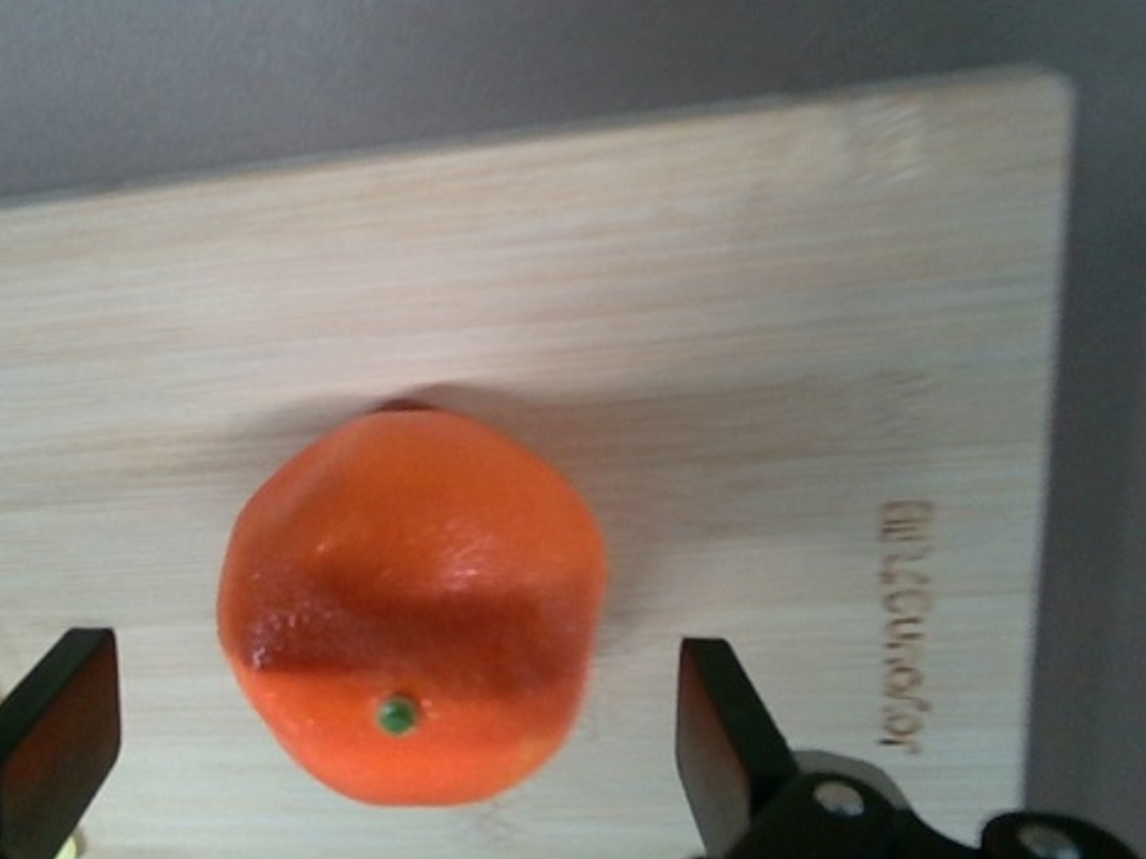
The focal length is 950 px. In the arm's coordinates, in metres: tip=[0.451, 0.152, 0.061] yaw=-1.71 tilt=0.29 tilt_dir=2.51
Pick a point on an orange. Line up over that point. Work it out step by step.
Orange: at (411, 600)
Spot straight below the gripper: (399, 689)
Error right in the picture ≈ 0.003 m
Error up in the picture ≈ 0.017 m
Picture right, in the arm's axes = (cos(yaw), sin(yaw)) = (cos(-1.71), sin(-1.71)) = (-0.139, -0.990)
Picture up, in the arm's axes = (-sin(yaw), cos(yaw)) = (0.990, -0.139)
Move = error right × picture right + error up × picture up = 0.003 × (-0.139, -0.990) + 0.017 × (0.990, -0.139) = (0.016, -0.005) m
Goal = tip + move = (0.451, 0.152) + (0.016, -0.005) = (0.467, 0.147) m
Length of the move = √(0.016² + (-0.005)²) = 0.017 m
Lined up before moving (within 0.02 m)? 0.017 < 0.02, so yes
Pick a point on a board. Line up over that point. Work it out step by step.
Board: at (764, 320)
Spot straight below the gripper: (399, 689)
Error right in the picture ≈ 0.066 m
Error up in the picture ≈ 0.051 m
Picture right, in the arm's axes = (cos(yaw), sin(yaw)) = (cos(-1.71), sin(-1.71)) = (-0.139, -0.990)
Picture up, in the arm's axes = (-sin(yaw), cos(yaw)) = (0.990, -0.139)
Move = error right × picture right + error up × picture up = 0.066 × (-0.139, -0.990) + 0.051 × (0.990, -0.139) = (0.041, -0.072) m
Goal = tip + move = (0.451, 0.152) + (0.041, -0.072) = (0.492, 0.080) m
Length of the move = √(0.041² + (-0.072)²) = 0.083 m
Lined up before moving (within 0.02 m)? 0.083 ≥ 0.02, so no
